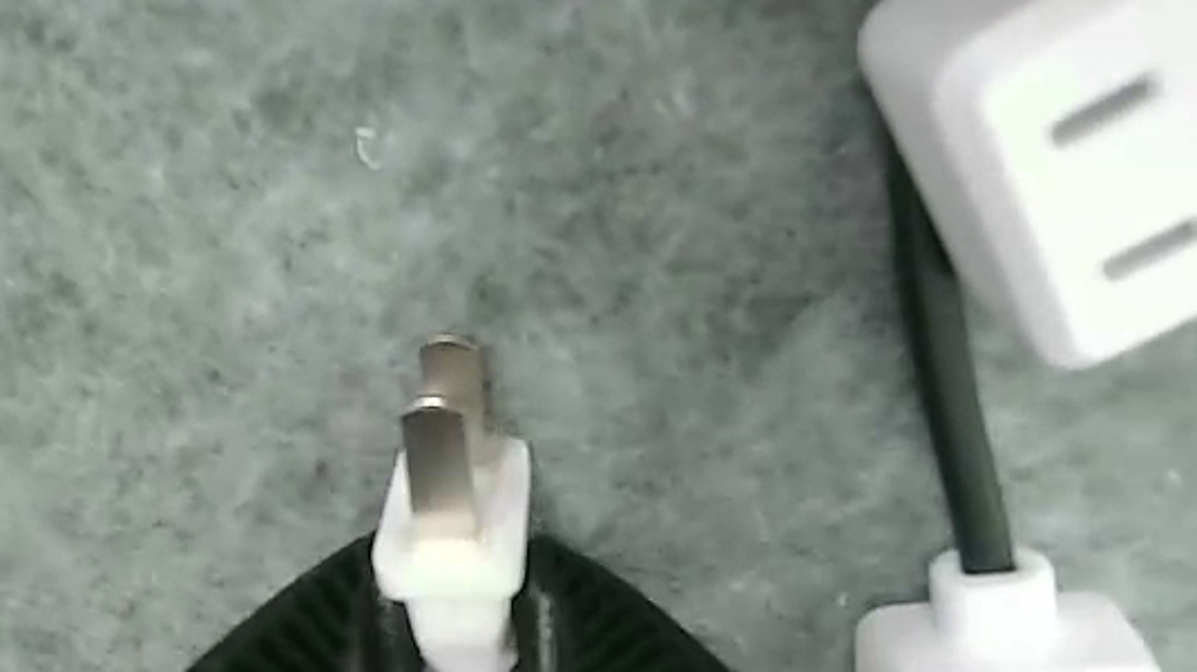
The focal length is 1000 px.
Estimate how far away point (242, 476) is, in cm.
12.0
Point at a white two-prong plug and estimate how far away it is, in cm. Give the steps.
Pixel: (447, 552)
Edge pixels: (374, 553), (523, 553)
Apparent size = 523 - 374 = 149 px
Physical size ≈ 1.6 cm
Depth = focal length * physical size / apparent size = 1000 * 1.6 / 149 = 10.7 cm
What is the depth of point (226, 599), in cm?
12.9
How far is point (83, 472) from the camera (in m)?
0.122
